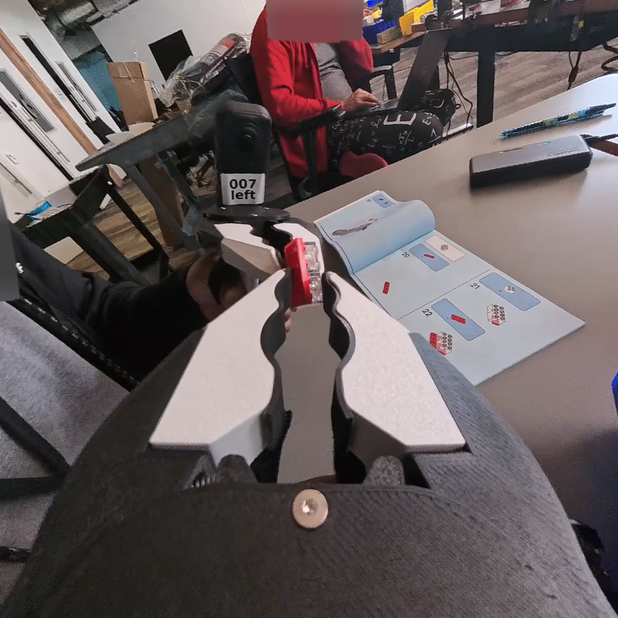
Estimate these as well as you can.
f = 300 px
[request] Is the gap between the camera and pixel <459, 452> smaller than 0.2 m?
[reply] yes
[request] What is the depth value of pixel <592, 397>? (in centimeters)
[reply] 21.2 cm or so.
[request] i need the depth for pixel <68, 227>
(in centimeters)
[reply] Around 141.4 cm.
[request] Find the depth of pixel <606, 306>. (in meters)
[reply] 0.249 m.
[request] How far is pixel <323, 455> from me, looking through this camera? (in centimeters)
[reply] Depth: 25.3 cm.
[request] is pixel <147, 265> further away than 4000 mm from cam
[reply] no
